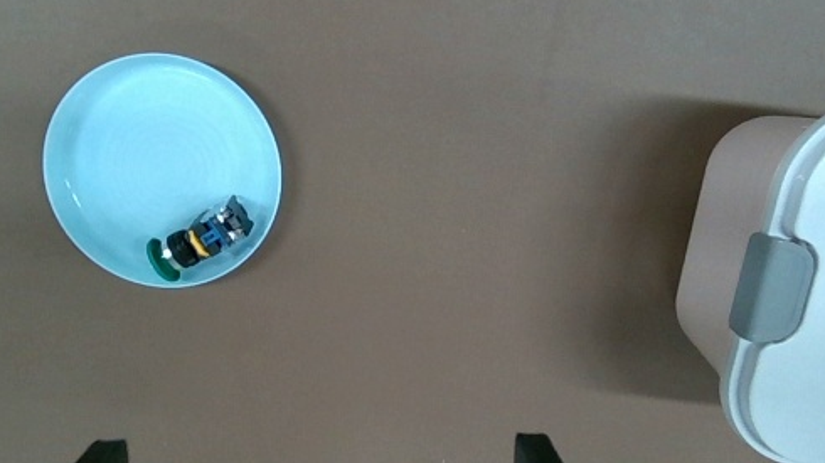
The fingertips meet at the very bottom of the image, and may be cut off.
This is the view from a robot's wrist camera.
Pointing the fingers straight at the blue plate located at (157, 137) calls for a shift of 15.6 centimeters left and 8.3 centimeters up.
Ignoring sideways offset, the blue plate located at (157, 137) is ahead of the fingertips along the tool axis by 35.8 centimeters.
